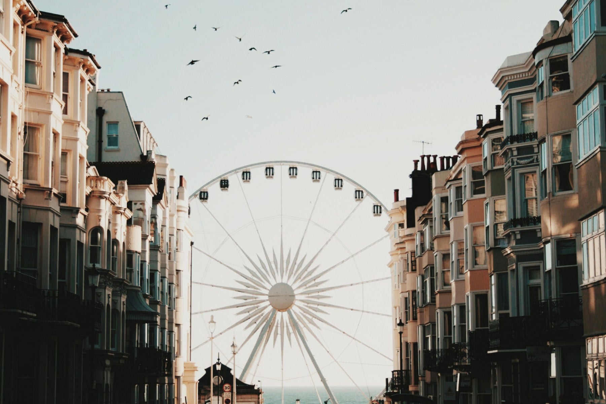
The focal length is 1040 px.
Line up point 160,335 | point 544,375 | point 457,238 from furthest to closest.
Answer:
point 160,335 → point 457,238 → point 544,375

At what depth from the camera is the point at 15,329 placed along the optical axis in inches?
1103

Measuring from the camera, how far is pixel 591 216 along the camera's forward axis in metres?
25.5

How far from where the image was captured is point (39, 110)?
30609 millimetres

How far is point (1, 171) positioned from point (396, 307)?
52.1m

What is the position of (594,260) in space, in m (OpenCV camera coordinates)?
(7.12, 1.42, 25.39)

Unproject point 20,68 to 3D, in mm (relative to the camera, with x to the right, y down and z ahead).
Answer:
(-7913, -3751, 29125)

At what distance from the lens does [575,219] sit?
29.6 metres

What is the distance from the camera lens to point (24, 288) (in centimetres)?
2669

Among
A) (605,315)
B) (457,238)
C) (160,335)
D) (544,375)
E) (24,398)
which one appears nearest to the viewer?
(605,315)

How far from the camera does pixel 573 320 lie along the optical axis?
2945 cm

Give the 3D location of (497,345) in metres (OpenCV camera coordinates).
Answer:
(6.84, 5.05, 36.53)

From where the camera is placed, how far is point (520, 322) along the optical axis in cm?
3453

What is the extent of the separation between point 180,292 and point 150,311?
20.6 meters

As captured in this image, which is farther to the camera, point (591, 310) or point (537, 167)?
point (537, 167)

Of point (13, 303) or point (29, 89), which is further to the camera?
point (29, 89)

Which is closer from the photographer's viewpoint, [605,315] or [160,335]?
[605,315]

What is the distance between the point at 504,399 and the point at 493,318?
3.03 meters

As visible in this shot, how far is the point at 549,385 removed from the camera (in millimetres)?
33750

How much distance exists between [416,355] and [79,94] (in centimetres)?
3597

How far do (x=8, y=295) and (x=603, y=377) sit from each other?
14.5 meters

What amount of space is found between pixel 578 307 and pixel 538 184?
266 inches

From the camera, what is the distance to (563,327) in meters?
29.6
